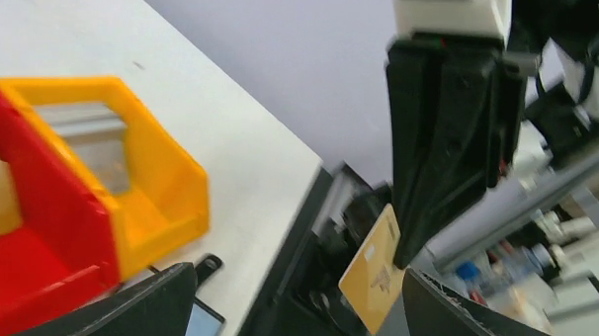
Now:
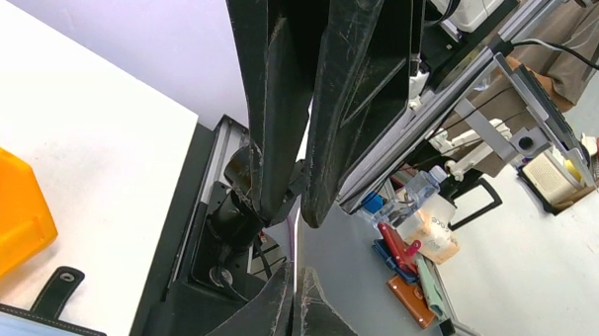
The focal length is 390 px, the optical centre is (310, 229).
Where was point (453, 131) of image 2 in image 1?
[564, 215]
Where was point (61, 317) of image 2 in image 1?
[196, 296]
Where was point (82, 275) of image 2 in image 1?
[222, 266]
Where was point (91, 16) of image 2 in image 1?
[256, 67]
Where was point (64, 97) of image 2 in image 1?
[226, 127]
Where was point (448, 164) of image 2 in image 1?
[552, 248]
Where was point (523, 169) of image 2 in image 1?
out of view
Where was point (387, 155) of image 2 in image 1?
[490, 225]
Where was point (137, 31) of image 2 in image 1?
[289, 83]
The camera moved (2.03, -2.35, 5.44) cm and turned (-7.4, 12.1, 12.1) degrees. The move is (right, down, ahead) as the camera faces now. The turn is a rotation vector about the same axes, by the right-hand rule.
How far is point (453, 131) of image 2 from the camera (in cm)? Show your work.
In image 1: (564, 215)
Lens distortion: small
Without the rotation = (564, 215) rotated by (7.4, -12.1, -12.1) degrees = (451, 128)
Disparity in y = 128 − 131 = -3 px, too small to triangulate
Depth by eye ≈ 140.1 cm
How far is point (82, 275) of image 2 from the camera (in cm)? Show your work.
In image 1: (222, 266)
Lens distortion: small
Without the rotation = (222, 266) rotated by (7.4, -12.1, -12.1) degrees = (136, 244)
Disparity in x = 136 − 82 = 54 px
Pixels from centre = 136 − 310 = -174 px
Depth = (focal length × move right − pixels from centre × move ahead) / disparity = (390 × 2.03 − (-174) × 5.44) / 54 = (791.7 − (-946.56)) / 54 = 1738.26 / 54 = 32.2 cm
